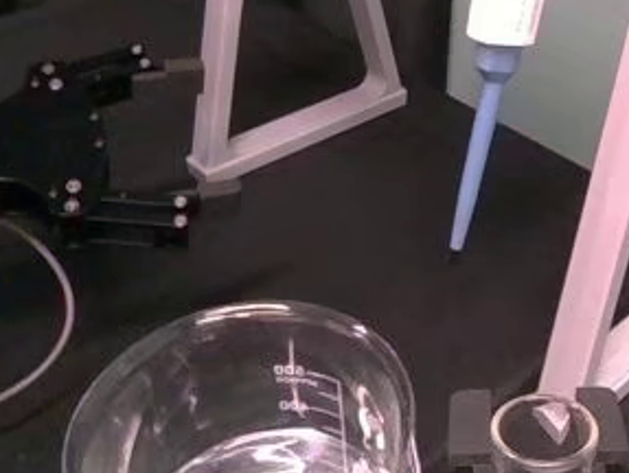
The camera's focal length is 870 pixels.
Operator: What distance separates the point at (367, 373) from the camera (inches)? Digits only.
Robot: 11.0
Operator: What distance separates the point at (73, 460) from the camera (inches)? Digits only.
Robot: 9.8
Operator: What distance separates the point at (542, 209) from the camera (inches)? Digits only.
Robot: 20.6
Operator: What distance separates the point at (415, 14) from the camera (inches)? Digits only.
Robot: 40.4
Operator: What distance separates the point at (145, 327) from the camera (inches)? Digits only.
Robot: 18.3
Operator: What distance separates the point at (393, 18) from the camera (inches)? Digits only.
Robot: 40.0
